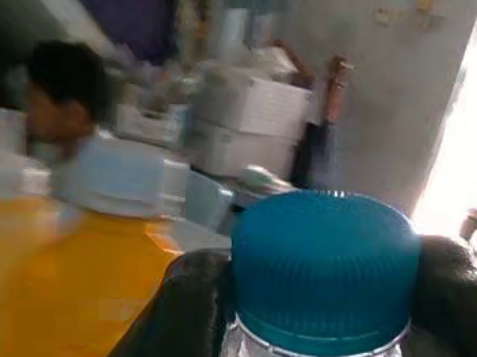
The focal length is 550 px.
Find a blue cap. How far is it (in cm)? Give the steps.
Pixel: (324, 261)
Endpoints: (234, 263), (413, 285)
Apparent size = √((413 − 234)² + (285 − 263)²) = 180 px
Physical size ≈ 2.8 cm
Depth = focal length × physical size / apparent size = 550 × 2.8 / 180 = 8.6 cm
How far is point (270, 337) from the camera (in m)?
0.085
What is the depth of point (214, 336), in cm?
6.9
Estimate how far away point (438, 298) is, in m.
0.076
